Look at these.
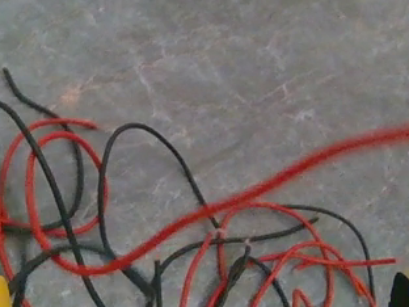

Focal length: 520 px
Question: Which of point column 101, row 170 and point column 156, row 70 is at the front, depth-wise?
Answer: point column 101, row 170

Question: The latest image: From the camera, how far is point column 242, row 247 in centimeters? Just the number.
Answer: 34.9

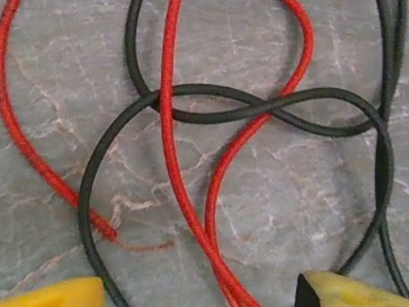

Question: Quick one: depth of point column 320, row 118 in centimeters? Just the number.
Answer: 17.4

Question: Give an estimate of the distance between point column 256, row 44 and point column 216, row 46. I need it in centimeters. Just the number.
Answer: 1.4

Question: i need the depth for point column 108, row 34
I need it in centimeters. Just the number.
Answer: 15.0

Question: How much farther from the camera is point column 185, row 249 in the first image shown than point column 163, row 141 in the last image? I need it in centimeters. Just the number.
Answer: 18.2

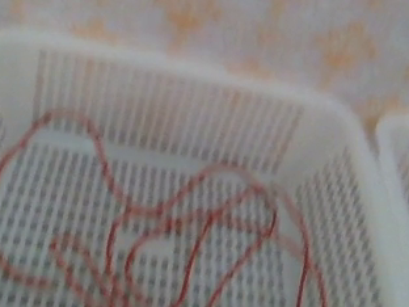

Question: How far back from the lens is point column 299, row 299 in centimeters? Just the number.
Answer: 44.4

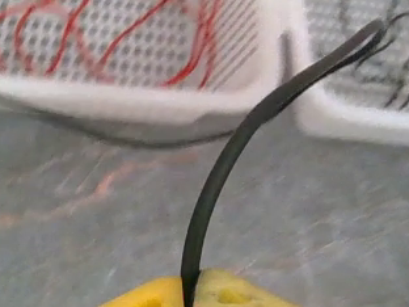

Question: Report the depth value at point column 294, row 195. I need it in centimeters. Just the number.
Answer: 41.3

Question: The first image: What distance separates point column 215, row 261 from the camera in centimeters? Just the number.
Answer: 33.4

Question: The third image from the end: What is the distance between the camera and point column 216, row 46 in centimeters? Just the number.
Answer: 16.1

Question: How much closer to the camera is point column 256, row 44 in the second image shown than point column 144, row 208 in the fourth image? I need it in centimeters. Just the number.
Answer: 21.9

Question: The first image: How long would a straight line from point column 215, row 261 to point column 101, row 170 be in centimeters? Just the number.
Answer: 9.3

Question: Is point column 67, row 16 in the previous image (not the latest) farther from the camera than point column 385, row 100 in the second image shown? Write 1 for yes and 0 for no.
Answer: 1

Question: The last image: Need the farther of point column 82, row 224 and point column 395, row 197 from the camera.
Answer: point column 395, row 197

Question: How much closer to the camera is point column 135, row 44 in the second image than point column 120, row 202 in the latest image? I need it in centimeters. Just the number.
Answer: 23.2

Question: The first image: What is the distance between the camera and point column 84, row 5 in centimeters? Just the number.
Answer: 39.2

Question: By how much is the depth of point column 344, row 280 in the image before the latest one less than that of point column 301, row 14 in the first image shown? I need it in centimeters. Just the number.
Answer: 11.4

